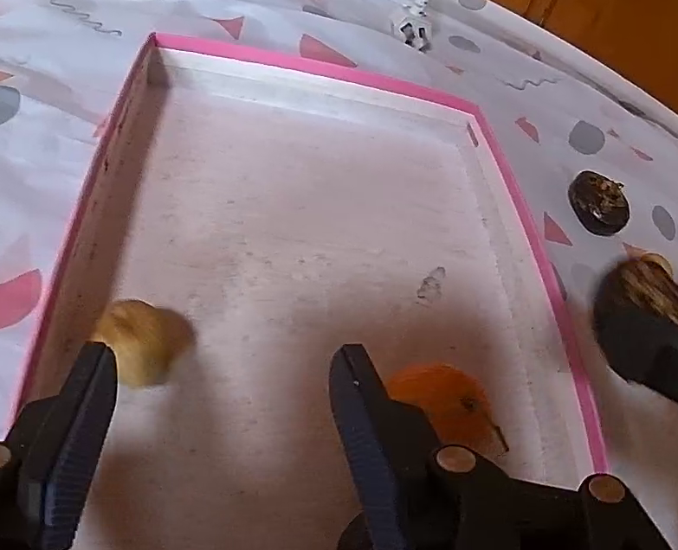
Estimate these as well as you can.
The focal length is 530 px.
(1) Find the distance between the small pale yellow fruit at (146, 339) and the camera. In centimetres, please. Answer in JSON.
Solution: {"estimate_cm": 14.8}
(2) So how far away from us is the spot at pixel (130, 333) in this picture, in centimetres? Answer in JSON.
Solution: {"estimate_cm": 14.5}
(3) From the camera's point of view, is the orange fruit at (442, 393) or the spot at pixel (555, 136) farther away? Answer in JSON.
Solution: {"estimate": "spot at pixel (555, 136)"}
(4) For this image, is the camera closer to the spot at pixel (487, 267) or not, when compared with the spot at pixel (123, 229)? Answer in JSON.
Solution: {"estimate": false}
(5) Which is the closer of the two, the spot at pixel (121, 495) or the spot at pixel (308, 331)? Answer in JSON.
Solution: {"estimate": "spot at pixel (121, 495)"}
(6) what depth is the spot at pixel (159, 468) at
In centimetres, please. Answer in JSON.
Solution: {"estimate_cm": 14.4}
